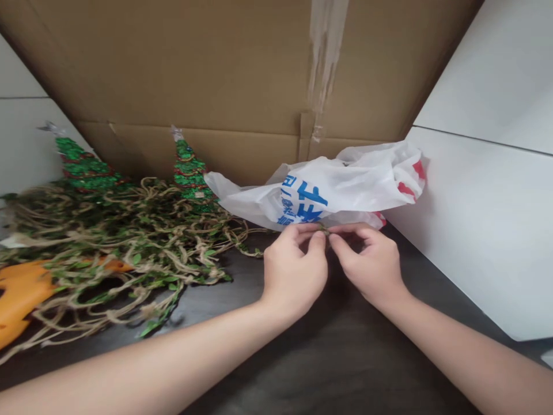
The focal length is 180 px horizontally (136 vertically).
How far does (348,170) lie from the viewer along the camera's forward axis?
0.206m

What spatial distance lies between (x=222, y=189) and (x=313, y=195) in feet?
0.540

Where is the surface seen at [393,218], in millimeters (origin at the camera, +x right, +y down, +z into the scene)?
(243, 31, 348)

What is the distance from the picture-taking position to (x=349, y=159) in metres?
0.308

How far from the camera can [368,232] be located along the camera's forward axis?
21.8 centimetres

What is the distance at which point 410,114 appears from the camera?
304 millimetres

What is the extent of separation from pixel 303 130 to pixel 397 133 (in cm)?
18.5

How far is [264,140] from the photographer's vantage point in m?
0.372

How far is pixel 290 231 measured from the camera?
9.16 inches

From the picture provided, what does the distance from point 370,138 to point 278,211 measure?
273 mm

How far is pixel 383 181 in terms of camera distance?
0.658 ft

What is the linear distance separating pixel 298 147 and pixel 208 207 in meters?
0.240

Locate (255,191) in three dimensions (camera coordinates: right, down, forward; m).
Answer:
(-0.026, -0.027, 0.246)

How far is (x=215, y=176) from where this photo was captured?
0.328 meters

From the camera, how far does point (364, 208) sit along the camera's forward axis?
209mm

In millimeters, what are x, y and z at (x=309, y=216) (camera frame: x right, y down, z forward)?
(47, 17, 253)
